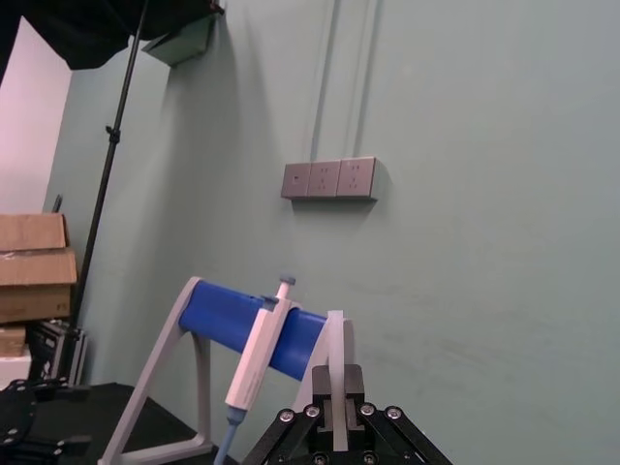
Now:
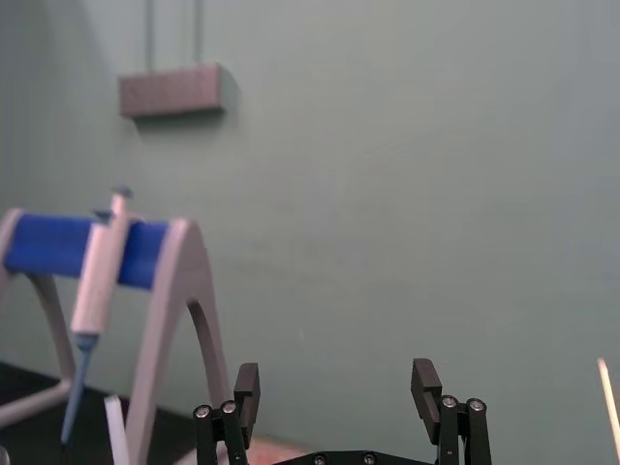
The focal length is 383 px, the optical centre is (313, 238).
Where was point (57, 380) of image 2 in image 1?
[194, 433]
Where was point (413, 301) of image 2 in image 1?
[571, 441]
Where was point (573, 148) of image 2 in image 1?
out of view
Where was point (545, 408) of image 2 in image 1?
out of view
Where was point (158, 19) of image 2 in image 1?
[326, 118]
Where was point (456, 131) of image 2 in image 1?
out of view
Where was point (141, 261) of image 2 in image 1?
[294, 348]
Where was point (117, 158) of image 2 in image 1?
[272, 231]
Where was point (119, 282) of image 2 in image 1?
[270, 365]
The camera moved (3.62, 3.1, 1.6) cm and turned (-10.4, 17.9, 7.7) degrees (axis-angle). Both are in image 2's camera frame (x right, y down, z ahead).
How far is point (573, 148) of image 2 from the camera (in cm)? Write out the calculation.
Same point in image 1: out of view, so can't triangulate
Estimated depth ≈ 57.3 cm
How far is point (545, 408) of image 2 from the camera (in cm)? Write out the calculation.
Same point in image 1: out of view, so can't triangulate
Estimated depth ≈ 59.9 cm
